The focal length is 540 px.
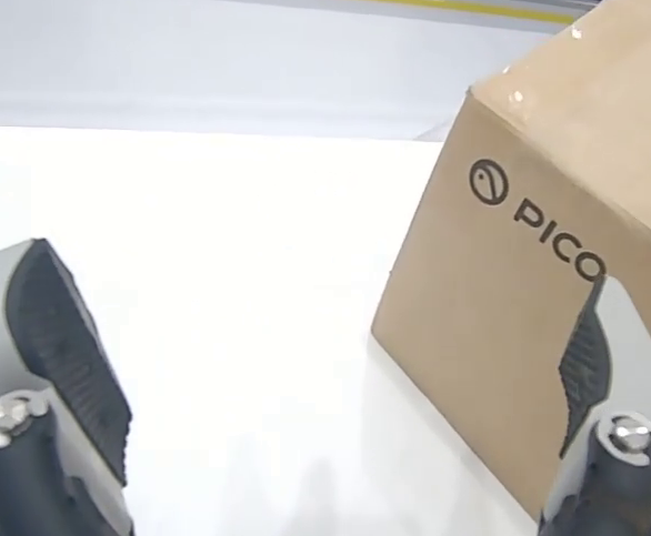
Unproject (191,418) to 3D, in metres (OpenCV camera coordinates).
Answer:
(-0.067, 0.076, 0.267)

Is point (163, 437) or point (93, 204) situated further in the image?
point (93, 204)

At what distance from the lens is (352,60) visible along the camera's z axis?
72.45 inches

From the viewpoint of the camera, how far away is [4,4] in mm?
1644

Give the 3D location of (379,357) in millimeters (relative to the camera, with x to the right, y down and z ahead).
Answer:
(32, 52, 308)

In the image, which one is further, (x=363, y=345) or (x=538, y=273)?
(x=363, y=345)

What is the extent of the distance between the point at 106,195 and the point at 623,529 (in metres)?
0.34

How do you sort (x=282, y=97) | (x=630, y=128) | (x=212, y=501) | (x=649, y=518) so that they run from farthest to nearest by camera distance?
(x=282, y=97)
(x=212, y=501)
(x=630, y=128)
(x=649, y=518)

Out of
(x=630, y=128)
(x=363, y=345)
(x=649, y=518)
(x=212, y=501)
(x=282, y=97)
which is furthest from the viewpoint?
(x=282, y=97)

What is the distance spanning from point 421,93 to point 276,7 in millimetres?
677

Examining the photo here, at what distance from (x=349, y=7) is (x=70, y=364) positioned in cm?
227.2

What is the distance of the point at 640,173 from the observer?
17.4 cm

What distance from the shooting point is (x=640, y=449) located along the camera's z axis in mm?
78

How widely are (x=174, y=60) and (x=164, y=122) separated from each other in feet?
1.04

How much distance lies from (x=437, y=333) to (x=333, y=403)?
68 millimetres

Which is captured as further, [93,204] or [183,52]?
[183,52]

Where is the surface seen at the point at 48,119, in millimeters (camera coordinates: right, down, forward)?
(-720, -387, 1352)

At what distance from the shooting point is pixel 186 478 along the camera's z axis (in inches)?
9.78

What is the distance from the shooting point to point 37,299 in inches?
3.77

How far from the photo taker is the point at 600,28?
0.701ft

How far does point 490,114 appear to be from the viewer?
7.38 inches

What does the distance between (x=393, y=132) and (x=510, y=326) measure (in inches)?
57.58

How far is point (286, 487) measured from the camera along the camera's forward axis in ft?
0.83
